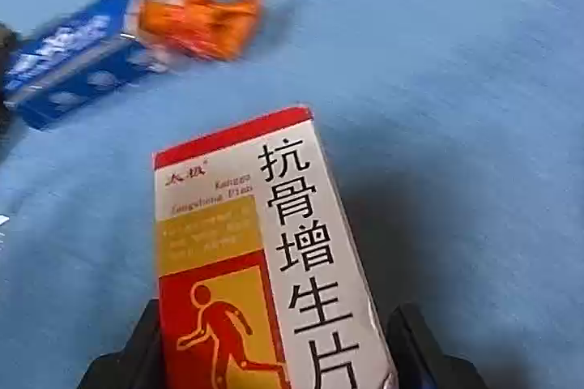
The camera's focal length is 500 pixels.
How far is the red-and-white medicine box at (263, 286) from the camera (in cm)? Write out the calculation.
Actual size ≈ 4.5 cm
Edge pixels: (159, 312), (361, 262)
Apparent size = √((361 - 159)² + (312 - 262)²) = 208 px
Distance from the camera = focal length · actual size / apparent size = 500 · 4.5 / 208 = 10.8 cm
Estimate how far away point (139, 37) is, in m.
0.219
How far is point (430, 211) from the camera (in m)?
0.159
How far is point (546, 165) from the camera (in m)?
0.155
